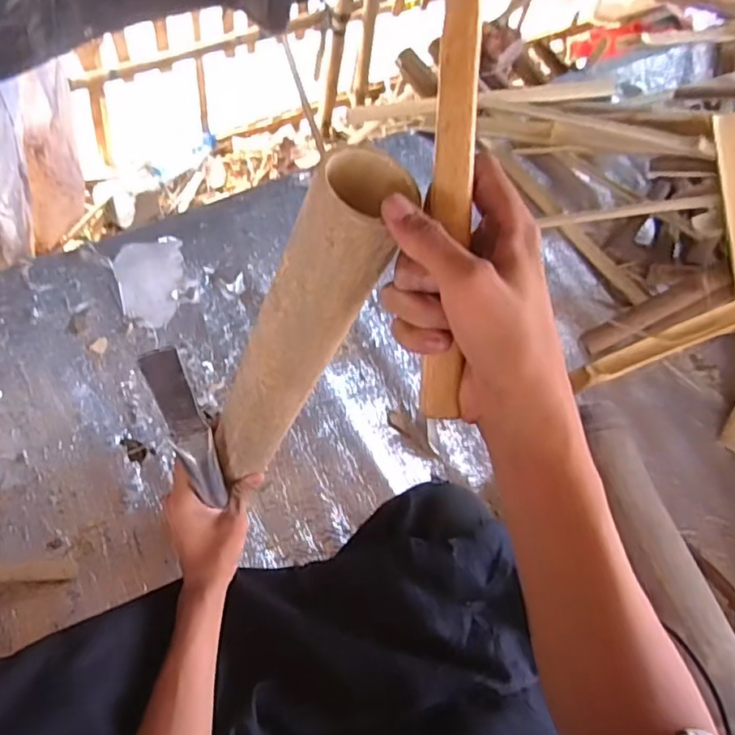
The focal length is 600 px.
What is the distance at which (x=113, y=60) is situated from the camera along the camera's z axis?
4.363ft

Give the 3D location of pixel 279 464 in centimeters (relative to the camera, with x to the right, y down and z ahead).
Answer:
(-12.5, 13.5, 78.7)

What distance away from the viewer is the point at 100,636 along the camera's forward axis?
0.50m

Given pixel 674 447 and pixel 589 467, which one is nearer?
pixel 589 467

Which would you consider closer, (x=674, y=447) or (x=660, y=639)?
(x=660, y=639)

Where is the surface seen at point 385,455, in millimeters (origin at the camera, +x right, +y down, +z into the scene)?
(16, 128, 837)

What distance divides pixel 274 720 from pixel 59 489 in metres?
0.40

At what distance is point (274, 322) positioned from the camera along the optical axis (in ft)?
1.41

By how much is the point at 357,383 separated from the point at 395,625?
0.39 meters

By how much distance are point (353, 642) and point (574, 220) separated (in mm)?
827

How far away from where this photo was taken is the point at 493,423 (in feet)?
1.15

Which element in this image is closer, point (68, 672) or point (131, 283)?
point (68, 672)

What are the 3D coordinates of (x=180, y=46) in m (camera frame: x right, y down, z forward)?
(-0.451, -0.736, 1.415)

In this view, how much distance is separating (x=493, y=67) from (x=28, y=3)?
86.0 cm

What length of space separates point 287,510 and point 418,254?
20.43 inches

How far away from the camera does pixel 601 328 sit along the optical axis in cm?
98.5

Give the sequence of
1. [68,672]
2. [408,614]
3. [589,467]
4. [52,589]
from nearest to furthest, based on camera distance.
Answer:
[589,467] < [68,672] < [408,614] < [52,589]

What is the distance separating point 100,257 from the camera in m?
0.89

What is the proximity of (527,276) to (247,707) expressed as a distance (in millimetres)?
435

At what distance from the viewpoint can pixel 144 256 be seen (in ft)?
2.95

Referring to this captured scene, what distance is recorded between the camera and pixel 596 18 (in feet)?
7.01

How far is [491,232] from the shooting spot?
14.17 inches

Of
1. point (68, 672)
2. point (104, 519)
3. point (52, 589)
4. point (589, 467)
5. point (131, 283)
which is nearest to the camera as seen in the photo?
point (589, 467)
